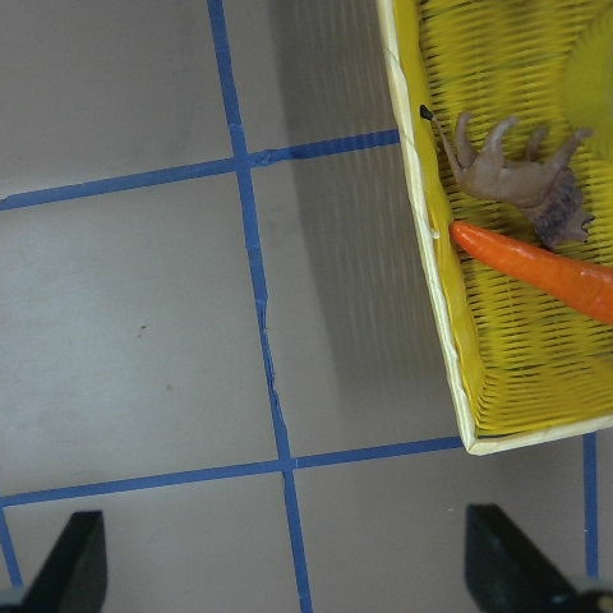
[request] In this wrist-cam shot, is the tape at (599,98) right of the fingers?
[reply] yes
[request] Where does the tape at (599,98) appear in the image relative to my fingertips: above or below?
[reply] above
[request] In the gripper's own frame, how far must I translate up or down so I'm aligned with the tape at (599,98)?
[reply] 164mm up
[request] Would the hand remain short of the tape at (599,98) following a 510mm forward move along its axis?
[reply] no
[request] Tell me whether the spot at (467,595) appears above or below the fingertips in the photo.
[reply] below
